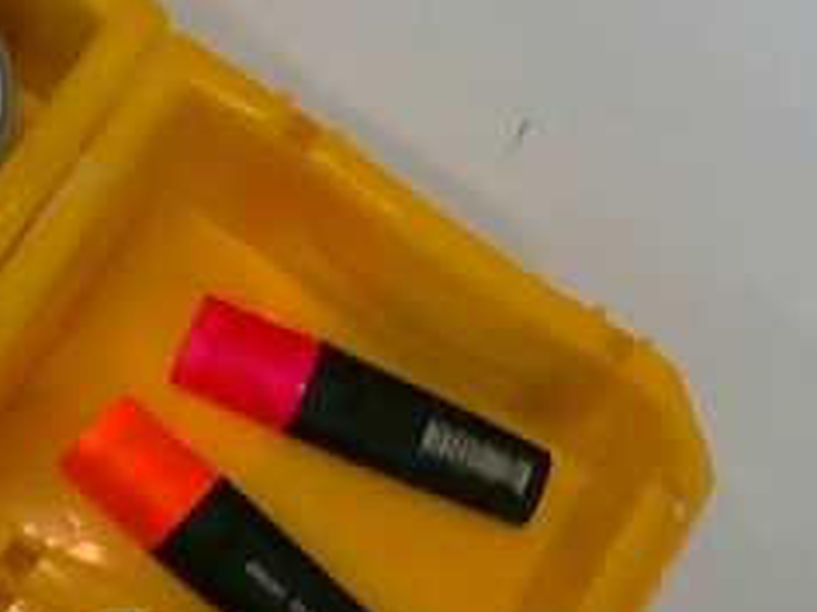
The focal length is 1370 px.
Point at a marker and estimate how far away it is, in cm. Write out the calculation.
Location: (167, 496)
Edges: (207, 600), (274, 525)
Size in the image = √((274 − 207)² + (600 − 525)²) = 101 px
Actual size ≈ 2.5 cm
Depth = focal length × actual size ÷ size in the image = 1370 × 2.5 ÷ 101 = 33.9 cm
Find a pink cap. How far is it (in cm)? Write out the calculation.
Location: (250, 364)
Edges: (187, 334), (307, 388)
Size in the image = √((307 − 187)² + (388 − 334)²) = 132 px
Actual size ≈ 3.3 cm
Depth = focal length × actual size ÷ size in the image = 1370 × 3.3 ÷ 132 = 34.2 cm
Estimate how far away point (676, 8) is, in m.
0.427
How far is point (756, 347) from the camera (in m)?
0.428
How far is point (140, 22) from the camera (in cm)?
29.0
